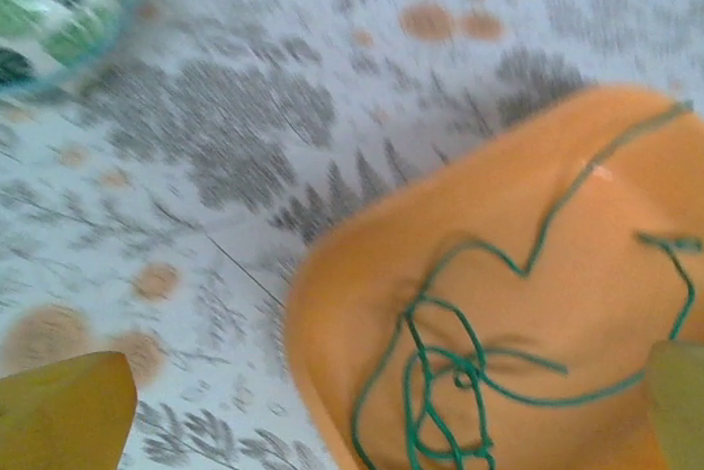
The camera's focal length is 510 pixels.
**Which one's closer to the fingers, the orange tray seen at (334,317) or the green-patterned bowl seen at (20,9)?
[1] the green-patterned bowl
[2] the orange tray**
2

